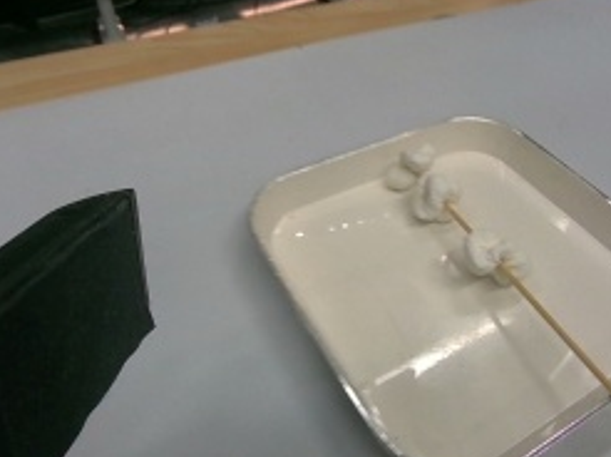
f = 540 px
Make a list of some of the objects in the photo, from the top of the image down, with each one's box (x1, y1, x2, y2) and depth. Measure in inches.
white clay piece: [400, 144, 435, 174]; 10.9 in
white clay piece: [412, 174, 459, 224]; 10.3 in
white clay piece: [459, 231, 529, 286]; 8.8 in

